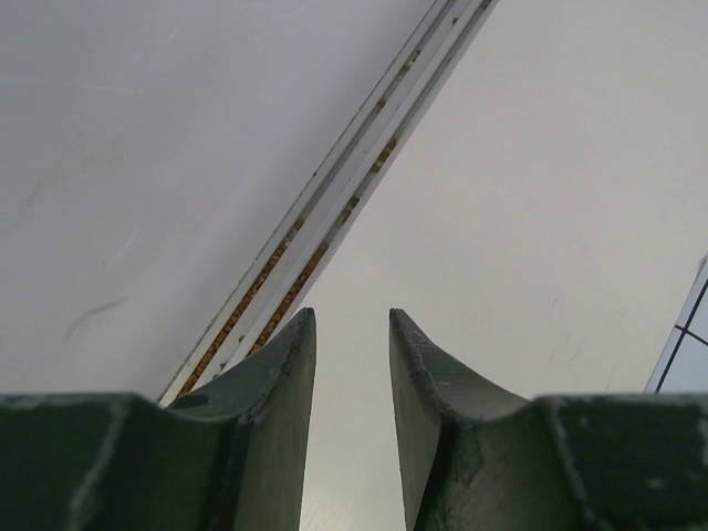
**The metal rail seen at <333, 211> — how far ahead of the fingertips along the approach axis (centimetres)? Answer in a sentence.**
The metal rail seen at <333, 211> lies ahead of the gripper tips, along the gripper axis, by 21.4 cm.

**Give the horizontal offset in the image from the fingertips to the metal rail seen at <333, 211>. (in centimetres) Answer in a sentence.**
The lateral move that lines the hand up with the metal rail seen at <333, 211> is 1.9 cm to the left.

